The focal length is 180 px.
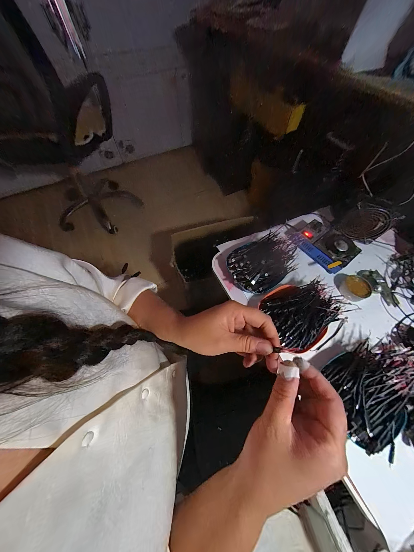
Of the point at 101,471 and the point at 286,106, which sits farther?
the point at 286,106

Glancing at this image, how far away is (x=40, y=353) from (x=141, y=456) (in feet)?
0.522

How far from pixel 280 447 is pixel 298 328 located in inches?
9.43

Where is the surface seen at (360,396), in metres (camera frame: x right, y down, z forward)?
(0.271, 0.214, 0.314)

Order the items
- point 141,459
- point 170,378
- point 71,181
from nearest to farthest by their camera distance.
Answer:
point 141,459
point 170,378
point 71,181

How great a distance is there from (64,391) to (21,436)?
0.112ft

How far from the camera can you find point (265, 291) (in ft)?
1.374

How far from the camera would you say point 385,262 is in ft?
1.668

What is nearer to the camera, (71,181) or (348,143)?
(348,143)

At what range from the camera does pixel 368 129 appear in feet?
1.740

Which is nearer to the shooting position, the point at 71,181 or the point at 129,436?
the point at 129,436

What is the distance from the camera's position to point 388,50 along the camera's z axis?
499mm

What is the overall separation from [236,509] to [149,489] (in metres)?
0.095

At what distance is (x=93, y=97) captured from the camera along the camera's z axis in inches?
23.02

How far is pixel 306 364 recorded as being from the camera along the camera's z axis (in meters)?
0.183

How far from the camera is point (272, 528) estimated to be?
1.598 ft

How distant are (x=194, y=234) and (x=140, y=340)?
2.097 feet

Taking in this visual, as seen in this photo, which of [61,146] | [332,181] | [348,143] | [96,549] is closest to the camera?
[96,549]

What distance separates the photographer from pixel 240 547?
159 millimetres

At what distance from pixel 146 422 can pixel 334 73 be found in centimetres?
93.0

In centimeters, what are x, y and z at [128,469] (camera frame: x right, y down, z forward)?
(-8.2, 20.3, 18.5)

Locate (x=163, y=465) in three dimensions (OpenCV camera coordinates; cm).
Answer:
(-5.1, 22.5, 21.0)

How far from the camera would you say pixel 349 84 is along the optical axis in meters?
0.512
